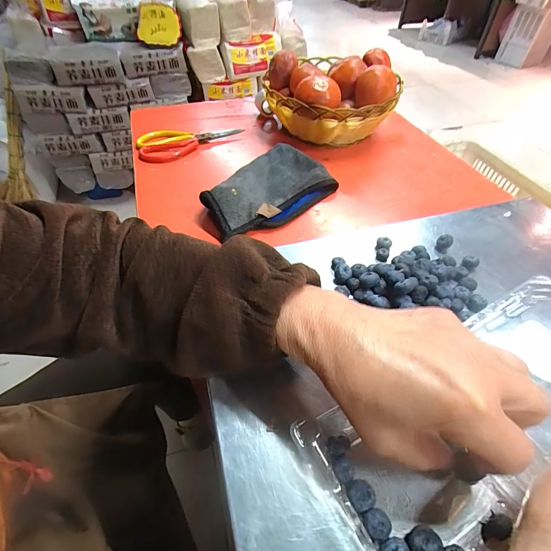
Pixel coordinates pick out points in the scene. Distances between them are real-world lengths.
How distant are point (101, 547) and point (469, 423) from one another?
45.6 cm

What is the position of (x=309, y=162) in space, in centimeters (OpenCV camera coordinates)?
(5.9, -19.6, 56.2)

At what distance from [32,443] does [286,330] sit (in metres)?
0.415

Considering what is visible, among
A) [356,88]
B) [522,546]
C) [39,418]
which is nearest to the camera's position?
[522,546]

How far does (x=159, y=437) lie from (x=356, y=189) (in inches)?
21.23

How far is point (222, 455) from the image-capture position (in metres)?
0.225

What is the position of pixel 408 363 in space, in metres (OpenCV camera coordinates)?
(0.072, 0.047, 0.175)

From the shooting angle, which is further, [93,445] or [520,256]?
[93,445]

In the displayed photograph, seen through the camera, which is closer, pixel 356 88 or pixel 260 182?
pixel 260 182

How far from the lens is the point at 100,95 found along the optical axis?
4.757 ft

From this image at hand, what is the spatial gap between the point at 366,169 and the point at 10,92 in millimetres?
1663

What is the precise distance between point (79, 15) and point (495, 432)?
6.628 ft

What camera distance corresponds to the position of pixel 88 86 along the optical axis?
139.5 cm

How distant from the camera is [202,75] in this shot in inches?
61.63

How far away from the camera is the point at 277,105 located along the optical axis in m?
0.625

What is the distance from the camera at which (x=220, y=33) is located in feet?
5.095

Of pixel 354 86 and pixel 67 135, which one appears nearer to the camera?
pixel 354 86

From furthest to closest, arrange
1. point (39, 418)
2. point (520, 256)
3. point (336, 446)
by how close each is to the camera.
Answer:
point (39, 418) > point (520, 256) > point (336, 446)

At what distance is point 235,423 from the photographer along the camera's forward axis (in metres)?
0.236

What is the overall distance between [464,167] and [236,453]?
60.5 centimetres

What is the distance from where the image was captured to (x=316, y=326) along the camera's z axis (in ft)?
0.665

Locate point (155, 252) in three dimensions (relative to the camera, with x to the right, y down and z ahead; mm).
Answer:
(-100, -19, 271)

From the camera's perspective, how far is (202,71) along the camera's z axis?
5.096ft
